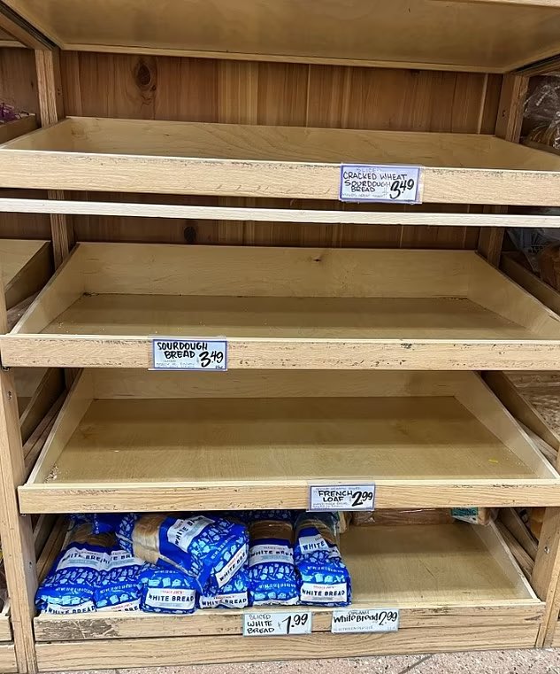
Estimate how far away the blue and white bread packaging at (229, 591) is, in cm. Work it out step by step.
Endpoints: (198, 598), (248, 598)
Actual size ~ 11.2 cm
Size in the image = 248 - 198 = 50 px
Focal length ~ 600 px
Depth = focal length * actual size / size in the image = 600 * 11.2 / 50 = 134.4 cm
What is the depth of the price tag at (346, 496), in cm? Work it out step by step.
Endpoints: (309, 498), (375, 496)
Actual size ~ 14.2 cm
Size in the image = sqrt((375 - 309)**2 + (498 - 496)**2) = 66 px
Depth = focal length * actual size / size in the image = 600 * 14.2 / 66 = 129.1 cm
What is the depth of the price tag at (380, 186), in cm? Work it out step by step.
Endpoints: (339, 183), (421, 185)
Actual size ~ 14.7 cm
Size in the image = sqrt((421 - 339)**2 + (185 - 183)**2) = 82 px
Depth = focal length * actual size / size in the image = 600 * 14.7 / 82 = 107.6 cm
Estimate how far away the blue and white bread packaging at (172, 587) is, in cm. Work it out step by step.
Endpoints: (141, 593), (197, 593)
Actual size ~ 12.3 cm
Size in the image = 197 - 141 = 56 px
Depth = focal length * actual size / size in the image = 600 * 12.3 / 56 = 131.8 cm
